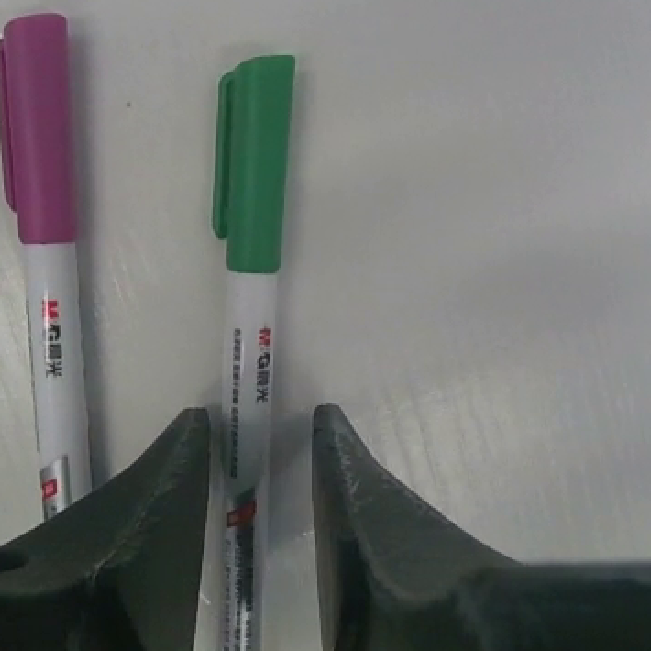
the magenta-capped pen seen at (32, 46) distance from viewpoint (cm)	13
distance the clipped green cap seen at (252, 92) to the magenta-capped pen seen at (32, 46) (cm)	4
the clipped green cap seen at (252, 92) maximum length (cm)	4
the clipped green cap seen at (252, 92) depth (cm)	13
